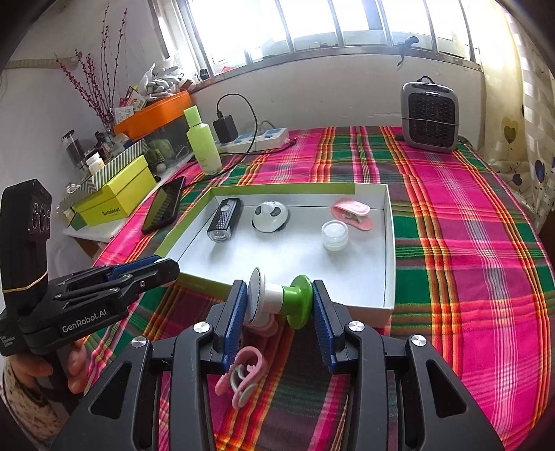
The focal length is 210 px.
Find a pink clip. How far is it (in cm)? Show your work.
Location: (351, 212)
Endpoints: (333, 204), (372, 221)
Apparent span = √((372 − 333)² + (221 − 204)²) = 43 px
Actual span ≈ 4.6 cm
Depth = focal length × actual span ÷ apparent span = 210 × 4.6 ÷ 43 = 22.5 cm
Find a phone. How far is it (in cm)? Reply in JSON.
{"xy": [162, 212], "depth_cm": 35.1}
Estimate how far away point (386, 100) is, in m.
0.447
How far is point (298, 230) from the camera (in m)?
0.240
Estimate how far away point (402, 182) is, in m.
0.259
